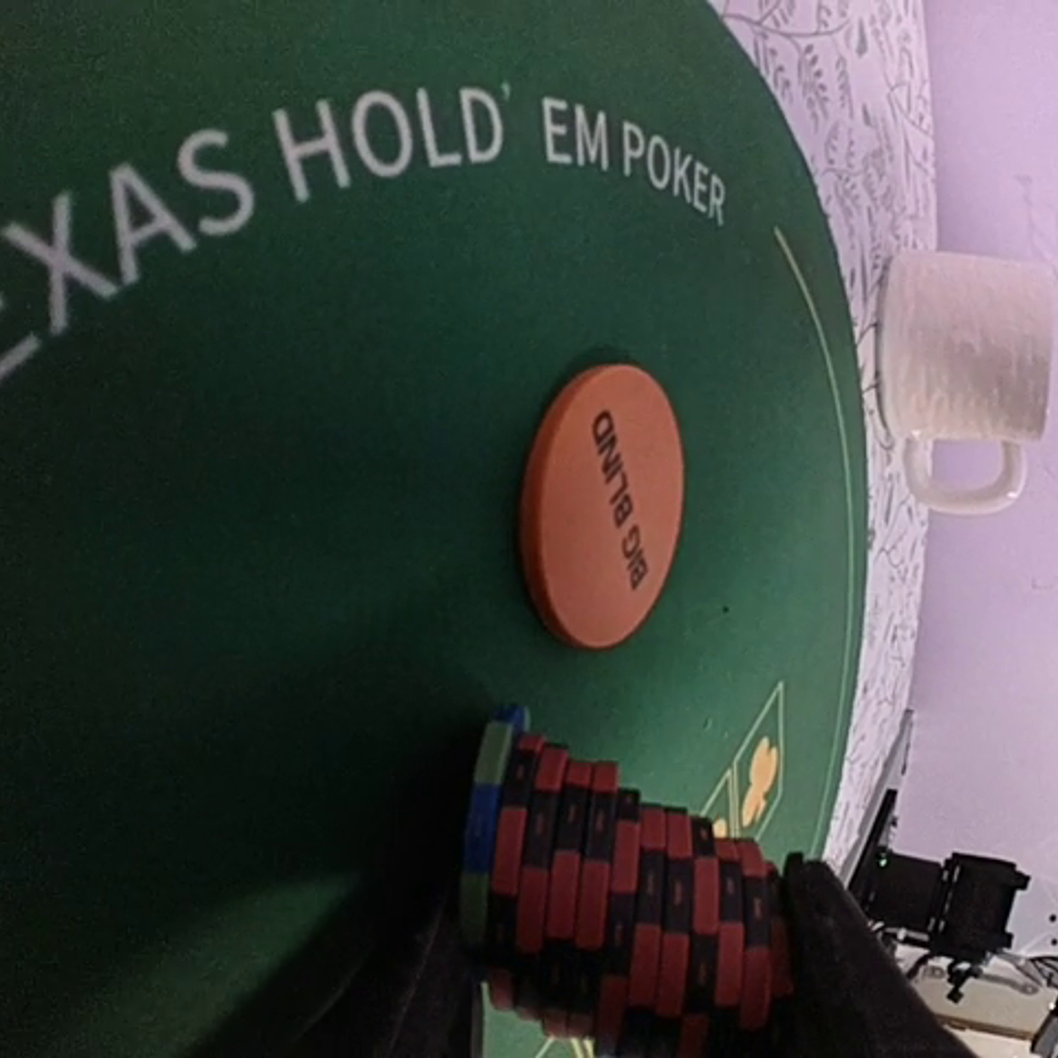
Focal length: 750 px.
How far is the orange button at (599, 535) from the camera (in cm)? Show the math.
Physical size ≈ 4.7 cm
Edge pixels: (588, 647), (616, 366)
Size in the image = √((616 − 588)² + (647 − 366)²) = 282 px
Distance = focal length × physical size ÷ size in the image = 750 × 4.7 ÷ 282 = 12.5 cm
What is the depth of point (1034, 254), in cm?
55.8
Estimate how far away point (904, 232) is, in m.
0.41
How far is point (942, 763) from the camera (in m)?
0.73
